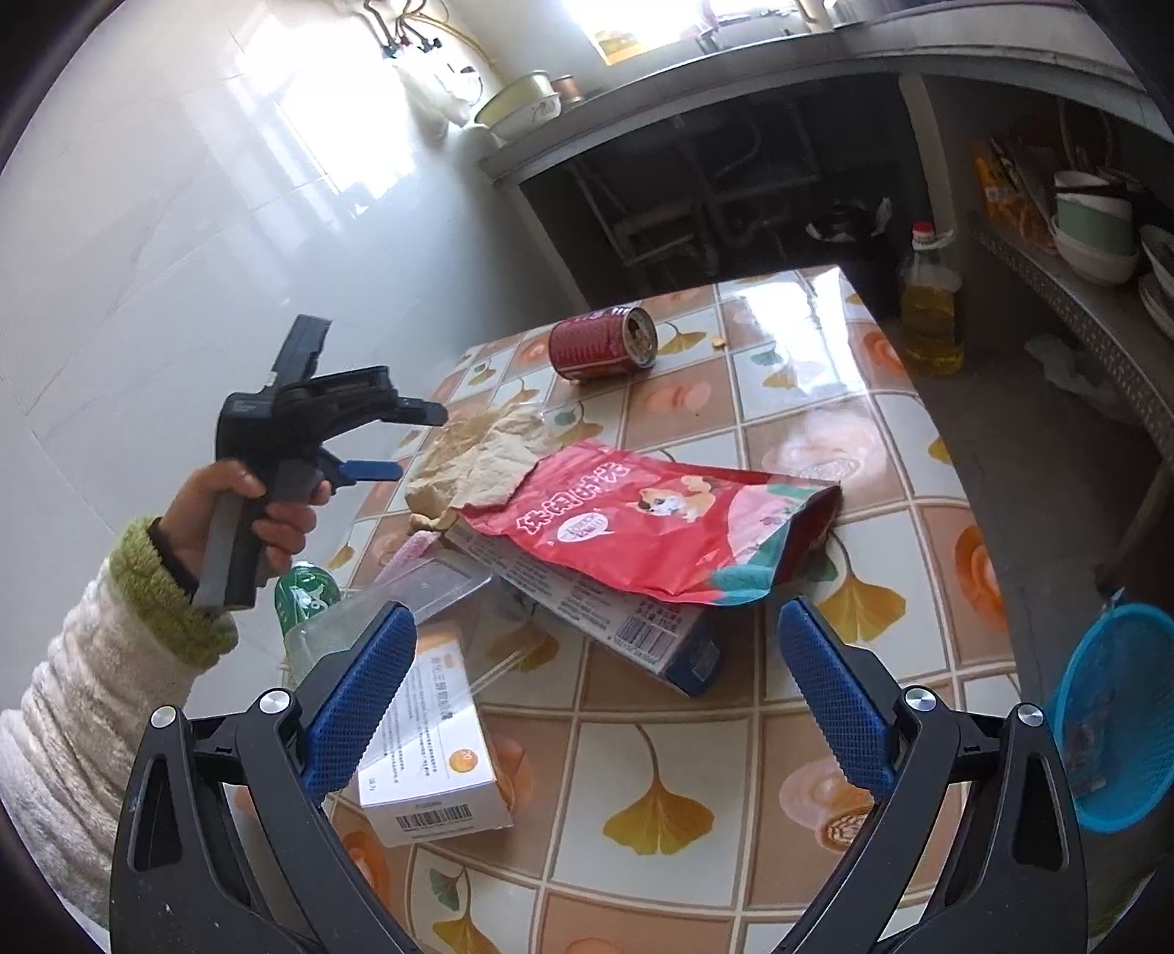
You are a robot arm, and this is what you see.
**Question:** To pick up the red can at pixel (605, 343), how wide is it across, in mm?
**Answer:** 63 mm.

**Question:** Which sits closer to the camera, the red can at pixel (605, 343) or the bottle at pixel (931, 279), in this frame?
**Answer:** The red can.

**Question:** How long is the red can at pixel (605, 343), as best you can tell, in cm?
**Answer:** 10.6 cm.

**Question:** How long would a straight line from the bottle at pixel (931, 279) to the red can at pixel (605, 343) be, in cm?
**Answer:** 79.1 cm.

